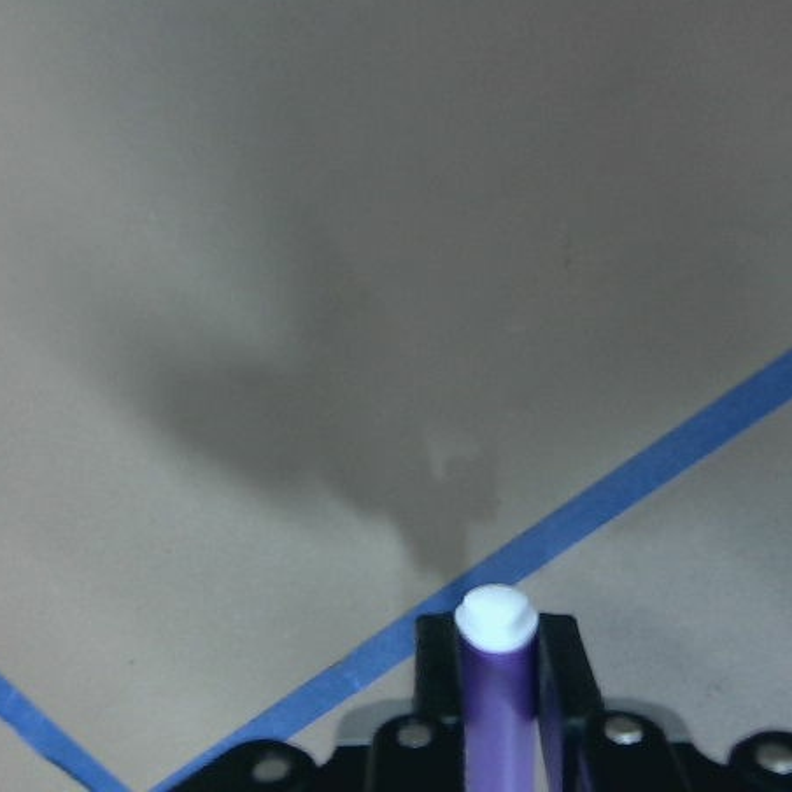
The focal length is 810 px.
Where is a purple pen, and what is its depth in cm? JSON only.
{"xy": [495, 617], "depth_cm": 15.0}
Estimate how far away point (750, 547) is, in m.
0.188
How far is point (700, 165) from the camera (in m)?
0.162
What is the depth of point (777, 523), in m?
0.186
